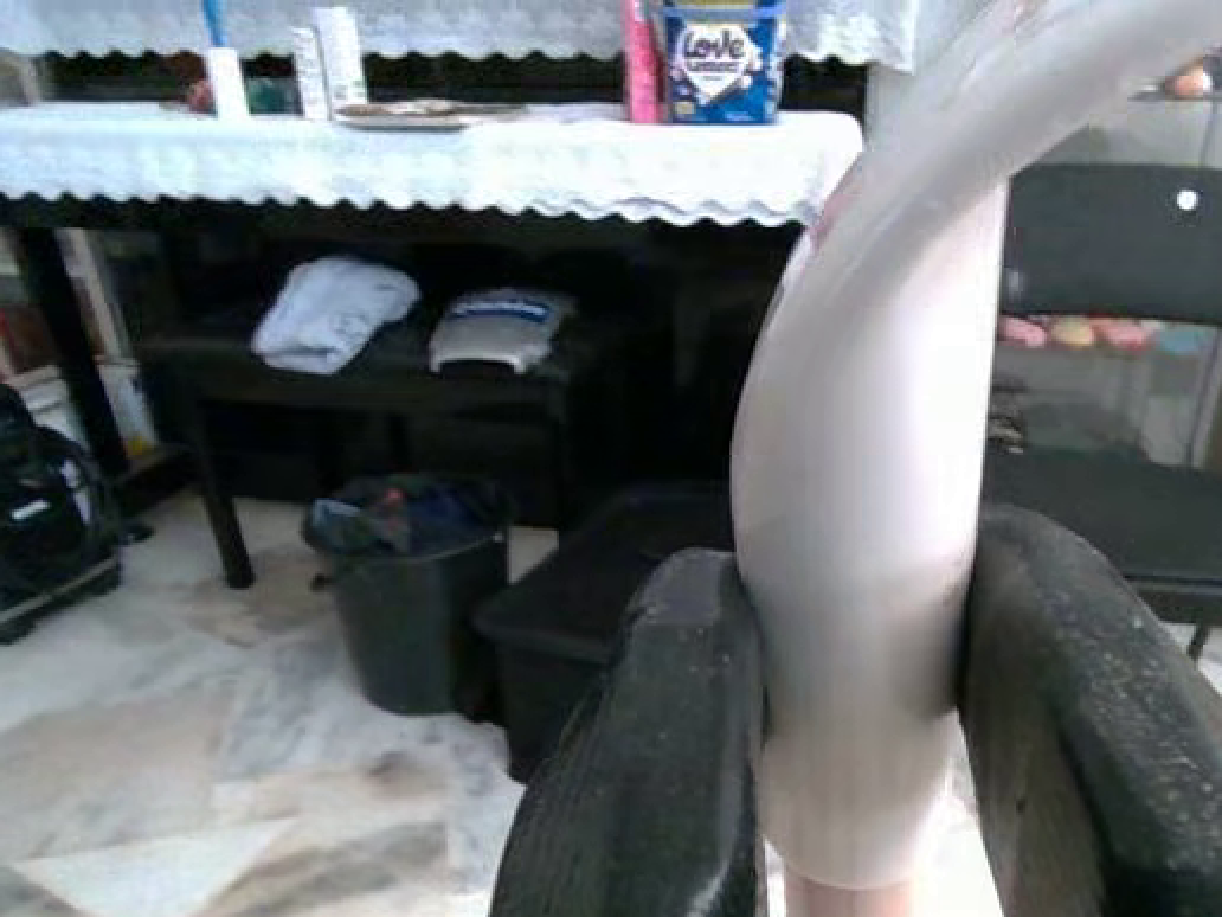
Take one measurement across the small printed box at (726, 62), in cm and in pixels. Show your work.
True size ≈ 14.5 cm
Edges: (666, 62), (782, 62)
Size in the image = 782 - 666 = 116 px
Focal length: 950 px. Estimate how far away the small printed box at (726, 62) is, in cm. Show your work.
Depth = focal length * true size / size in the image = 950 * 14.5 / 116 = 118.8 cm
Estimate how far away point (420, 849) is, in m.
1.080
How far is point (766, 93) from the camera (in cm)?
119.7
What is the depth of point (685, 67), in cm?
118.4
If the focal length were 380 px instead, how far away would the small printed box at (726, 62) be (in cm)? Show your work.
Depth = focal length * true size / size in the image = 380 * 14.5 / 116 = 47.5 cm
